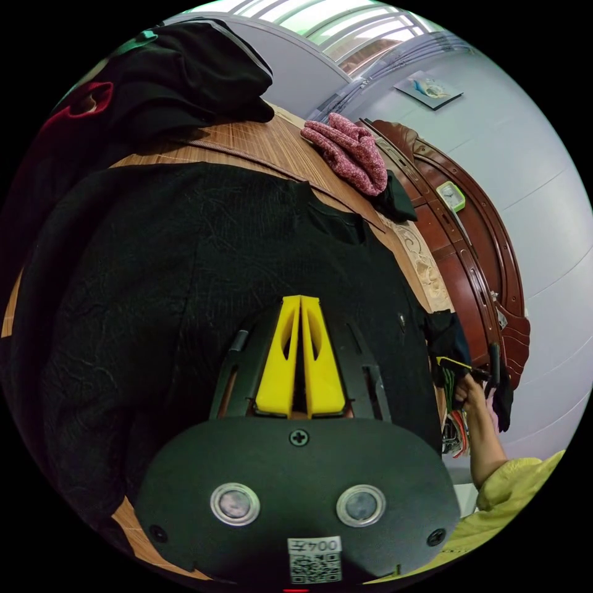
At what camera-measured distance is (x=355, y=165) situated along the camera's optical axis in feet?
1.75

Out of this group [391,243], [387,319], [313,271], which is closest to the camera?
[313,271]

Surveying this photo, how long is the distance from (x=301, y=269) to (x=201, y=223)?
11.9 centimetres

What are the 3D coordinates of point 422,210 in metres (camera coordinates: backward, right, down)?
(-0.871, 0.812, -0.591)

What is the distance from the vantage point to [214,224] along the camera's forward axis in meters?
0.15

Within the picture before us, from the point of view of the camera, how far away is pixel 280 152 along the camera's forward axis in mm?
340

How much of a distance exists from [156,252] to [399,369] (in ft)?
1.20

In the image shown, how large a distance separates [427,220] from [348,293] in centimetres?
109.3

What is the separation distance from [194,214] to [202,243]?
3.6 centimetres

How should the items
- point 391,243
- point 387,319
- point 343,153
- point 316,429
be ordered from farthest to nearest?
point 391,243, point 343,153, point 387,319, point 316,429

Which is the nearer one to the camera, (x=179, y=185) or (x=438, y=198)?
(x=179, y=185)

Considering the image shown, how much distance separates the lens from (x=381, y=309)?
0.28 meters

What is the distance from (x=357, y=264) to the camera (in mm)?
297

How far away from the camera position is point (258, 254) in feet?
0.56

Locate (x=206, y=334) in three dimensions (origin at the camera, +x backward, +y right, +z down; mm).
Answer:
(-111, -65, 24)

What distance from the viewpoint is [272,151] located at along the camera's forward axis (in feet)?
1.04

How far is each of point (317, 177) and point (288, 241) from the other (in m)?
0.32

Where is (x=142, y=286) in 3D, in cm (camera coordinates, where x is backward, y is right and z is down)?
(-9.3, -10.9, -1.0)

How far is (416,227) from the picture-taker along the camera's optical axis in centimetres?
87.0

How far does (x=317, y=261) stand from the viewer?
0.731 feet

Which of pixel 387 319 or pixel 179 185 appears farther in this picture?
pixel 387 319

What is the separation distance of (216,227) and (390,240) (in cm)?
70.7

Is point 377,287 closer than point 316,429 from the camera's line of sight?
No
